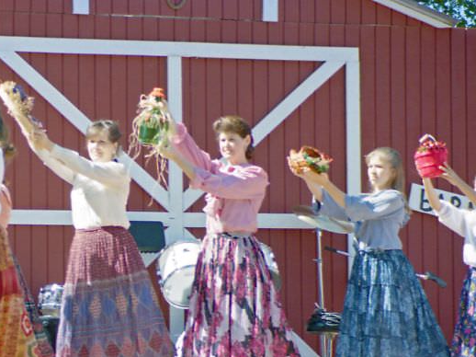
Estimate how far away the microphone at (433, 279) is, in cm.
1397.6
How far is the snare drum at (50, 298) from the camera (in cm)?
1444.1
